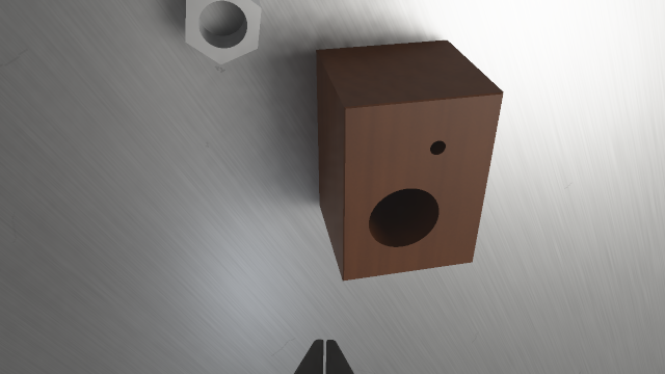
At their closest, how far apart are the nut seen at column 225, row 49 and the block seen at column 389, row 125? About 2.5 centimetres
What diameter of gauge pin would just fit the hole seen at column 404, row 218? About 2.8 centimetres
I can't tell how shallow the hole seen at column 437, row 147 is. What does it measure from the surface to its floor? About 0.6 centimetres
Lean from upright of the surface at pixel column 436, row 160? About 89 deg
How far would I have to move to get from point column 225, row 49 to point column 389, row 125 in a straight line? About 6.6 centimetres
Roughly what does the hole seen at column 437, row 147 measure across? About 0.6 centimetres
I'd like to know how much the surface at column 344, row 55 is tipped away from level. About 90 deg
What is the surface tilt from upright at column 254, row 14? About 90 deg
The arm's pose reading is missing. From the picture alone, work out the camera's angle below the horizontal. About 54 deg
